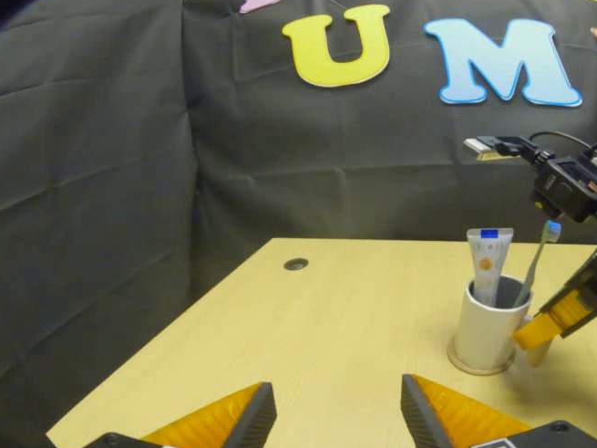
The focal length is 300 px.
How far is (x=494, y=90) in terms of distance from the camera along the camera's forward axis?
1.894 feet

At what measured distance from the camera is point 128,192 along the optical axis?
85.4 cm

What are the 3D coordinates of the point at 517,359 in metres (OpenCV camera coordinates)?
(0.308, 0.212, 0.282)

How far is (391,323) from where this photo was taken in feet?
1.453

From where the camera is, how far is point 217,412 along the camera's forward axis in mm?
97

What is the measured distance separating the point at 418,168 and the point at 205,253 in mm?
882

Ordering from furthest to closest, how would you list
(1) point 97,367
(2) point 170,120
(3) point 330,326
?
(2) point 170,120
(1) point 97,367
(3) point 330,326

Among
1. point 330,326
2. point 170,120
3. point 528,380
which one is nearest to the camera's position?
point 528,380

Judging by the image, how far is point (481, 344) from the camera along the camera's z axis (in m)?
0.281

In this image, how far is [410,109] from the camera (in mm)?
704

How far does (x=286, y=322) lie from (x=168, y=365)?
239 millimetres

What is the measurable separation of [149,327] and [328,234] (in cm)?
76.9

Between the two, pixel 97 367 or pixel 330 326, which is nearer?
pixel 330 326

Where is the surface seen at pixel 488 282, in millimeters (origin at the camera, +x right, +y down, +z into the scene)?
(221, 73, 280)

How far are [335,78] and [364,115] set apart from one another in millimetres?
161

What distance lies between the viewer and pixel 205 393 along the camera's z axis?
13.63 inches

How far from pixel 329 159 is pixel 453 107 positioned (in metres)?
0.397

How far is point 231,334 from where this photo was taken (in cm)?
49.2

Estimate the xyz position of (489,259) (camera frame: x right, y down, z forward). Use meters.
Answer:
(0.211, 0.040, 0.269)

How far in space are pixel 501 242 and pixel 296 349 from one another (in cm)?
34.9

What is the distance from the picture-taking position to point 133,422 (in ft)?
0.917

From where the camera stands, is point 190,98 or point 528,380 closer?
point 528,380
